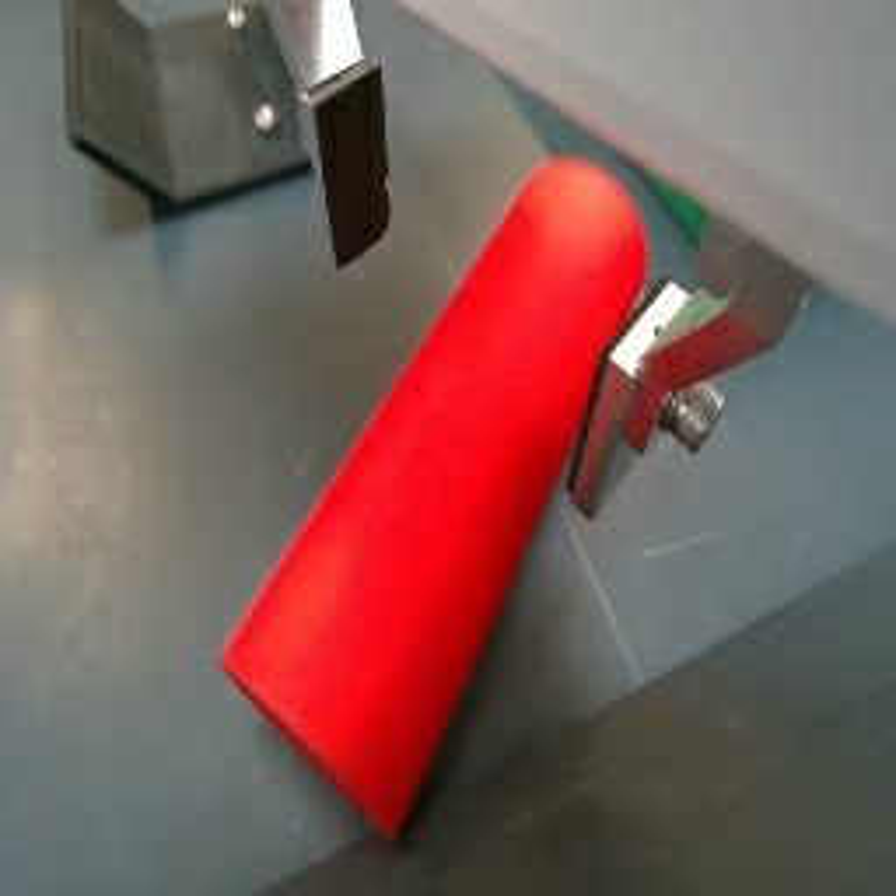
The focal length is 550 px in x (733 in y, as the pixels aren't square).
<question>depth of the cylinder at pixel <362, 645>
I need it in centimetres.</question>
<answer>11.0 centimetres.</answer>
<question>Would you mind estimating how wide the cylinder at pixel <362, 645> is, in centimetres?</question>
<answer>4.6 centimetres.</answer>
